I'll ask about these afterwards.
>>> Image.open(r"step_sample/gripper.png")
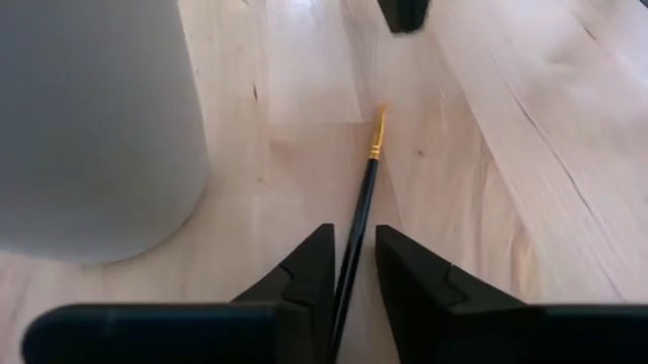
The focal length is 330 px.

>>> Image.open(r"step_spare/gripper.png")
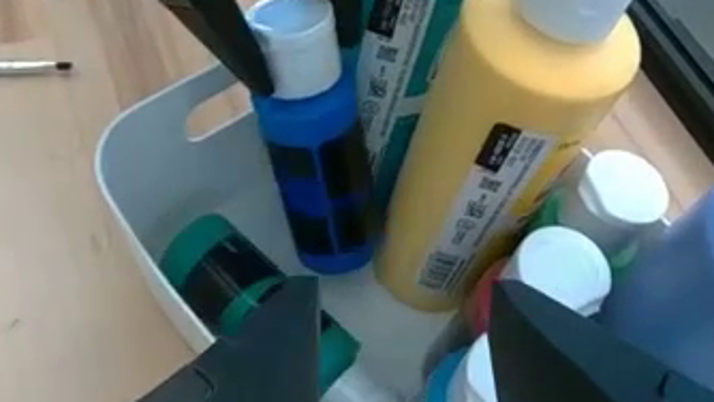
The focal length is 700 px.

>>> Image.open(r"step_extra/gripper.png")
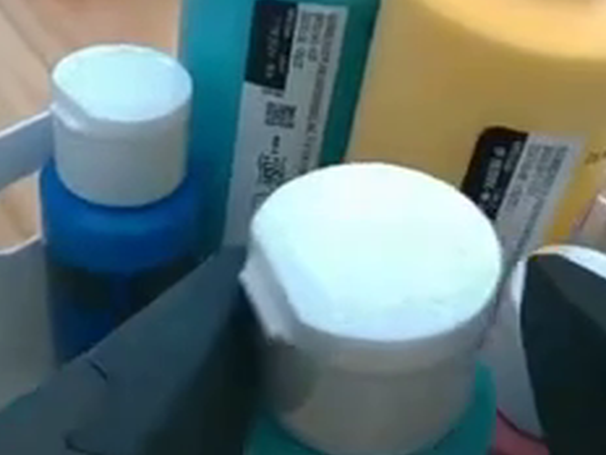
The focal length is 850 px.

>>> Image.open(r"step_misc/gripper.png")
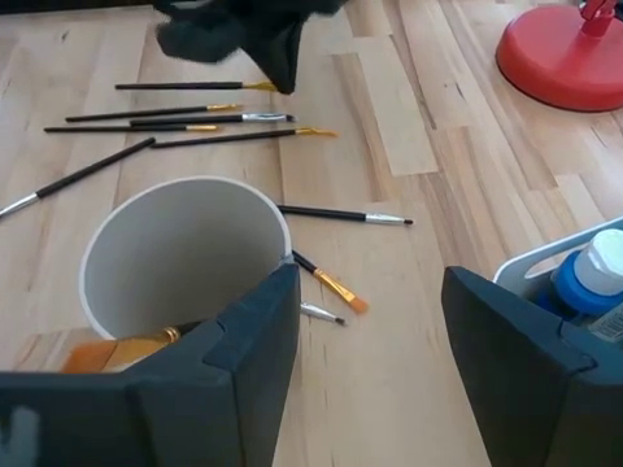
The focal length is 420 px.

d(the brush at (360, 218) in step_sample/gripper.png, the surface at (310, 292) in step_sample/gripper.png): 5 cm
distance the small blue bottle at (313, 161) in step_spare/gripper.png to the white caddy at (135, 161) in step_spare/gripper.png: 6 cm
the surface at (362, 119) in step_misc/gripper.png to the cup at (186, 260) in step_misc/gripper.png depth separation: 16 cm
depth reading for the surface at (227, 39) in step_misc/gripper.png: 27 cm
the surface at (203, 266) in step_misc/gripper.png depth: 24 cm
